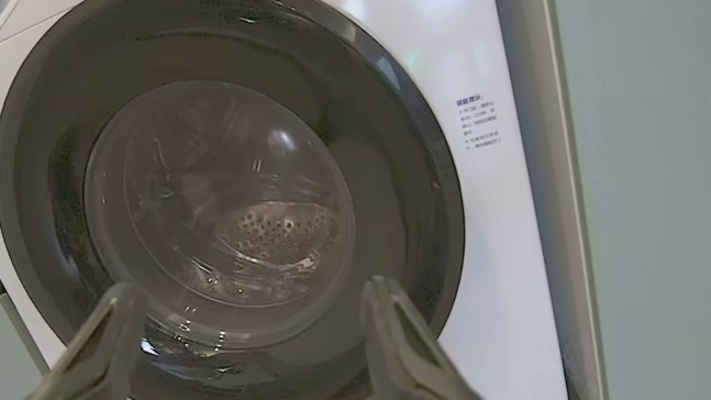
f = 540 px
- which nearer pixel (88,2) vs pixel (144,269): pixel (88,2)
- which nearer pixel (36,332) vs pixel (67,159): pixel (67,159)
- distance from camera to pixel (655,351): 59 cm
- depth reading for pixel (64,252): 56 cm
- camera-to-pixel (631,342) distance: 59 cm
